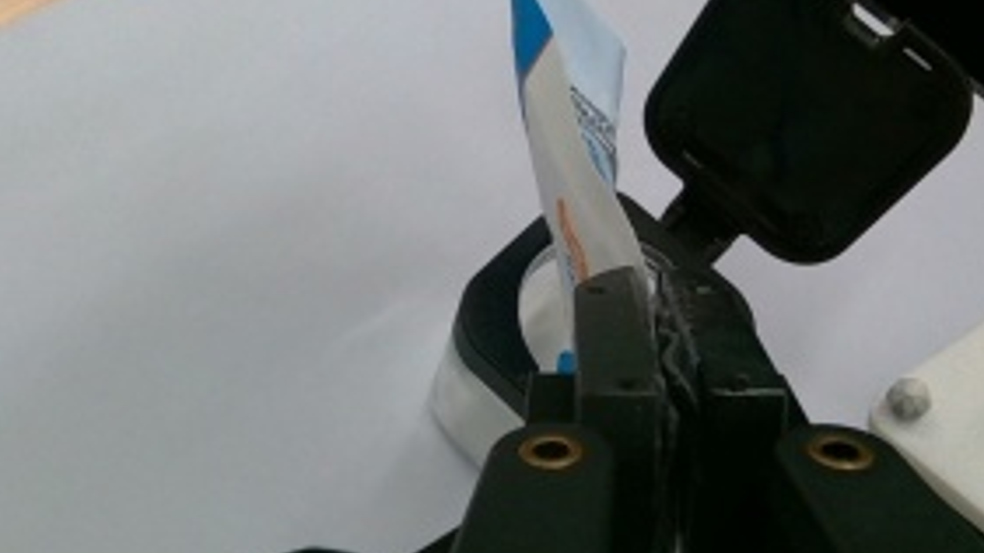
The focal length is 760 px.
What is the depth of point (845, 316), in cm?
34.6
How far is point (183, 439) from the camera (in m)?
0.248
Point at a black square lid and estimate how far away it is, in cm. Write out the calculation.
Location: (810, 103)
Endpoints: (690, 36), (894, 197)
Size in the image = √((894 − 690)² + (197 − 36)²) = 260 px
Actual size ≈ 7.1 cm
Depth = focal length × actual size ÷ size in the image = 760 × 7.1 ÷ 260 = 20.8 cm
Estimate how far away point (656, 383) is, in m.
0.087
